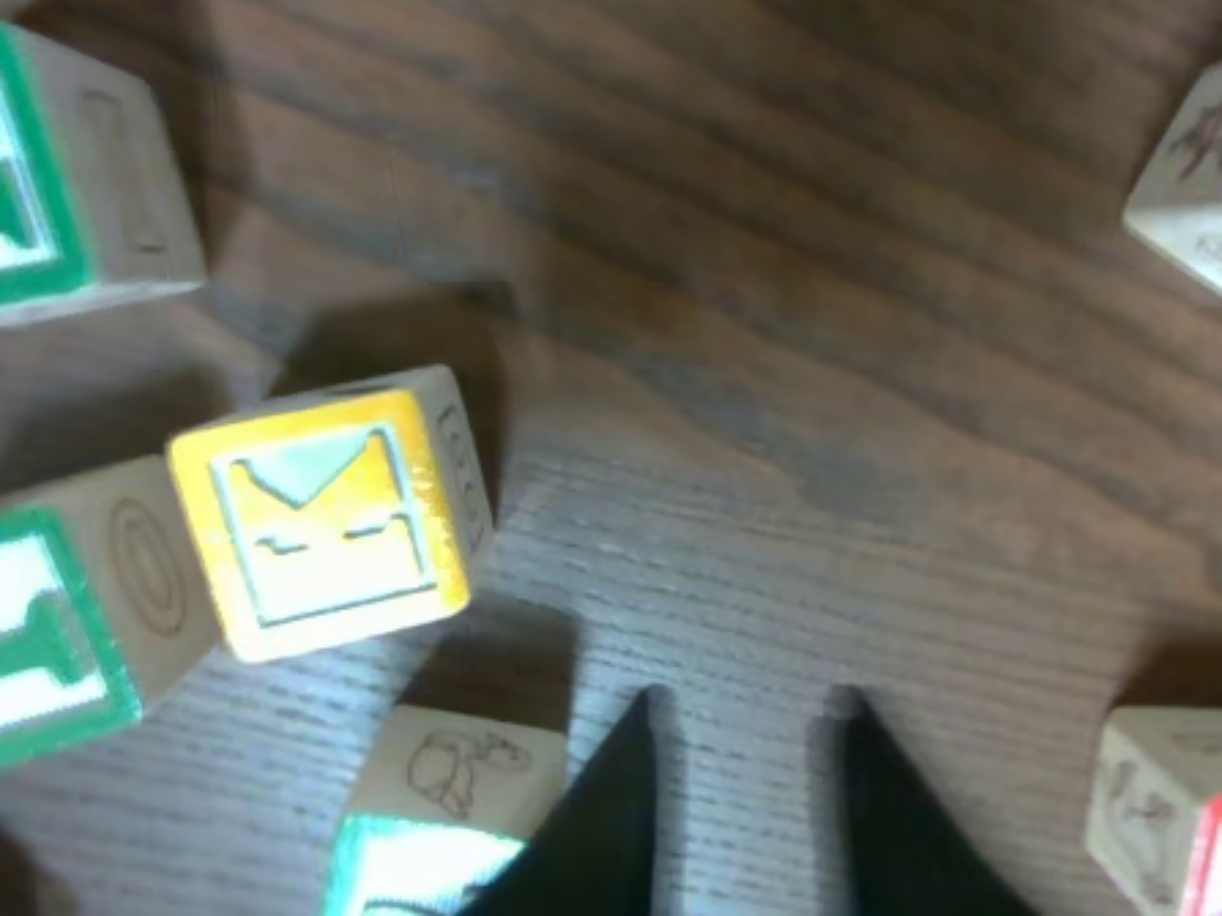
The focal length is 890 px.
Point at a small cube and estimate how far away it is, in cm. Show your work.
Position in the image: (332, 488)
Edges: (307, 395), (367, 634)
Apparent span = sqrt((367 - 307)^2 + (634 - 395)^2) = 246 px
Actual span ≈ 3.1 cm
Depth = focal length * actual span / apparent span = 890 * 3.1 / 246 = 11.2 cm
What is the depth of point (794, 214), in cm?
14.3
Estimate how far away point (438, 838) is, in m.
0.118
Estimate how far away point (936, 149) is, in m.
0.145
